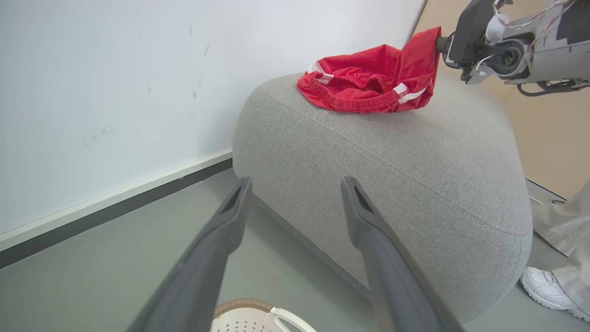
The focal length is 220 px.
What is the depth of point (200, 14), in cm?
39.5
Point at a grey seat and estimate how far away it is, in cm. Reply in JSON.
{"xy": [431, 159], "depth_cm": 32.2}
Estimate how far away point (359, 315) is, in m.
0.45
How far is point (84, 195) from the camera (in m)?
0.40
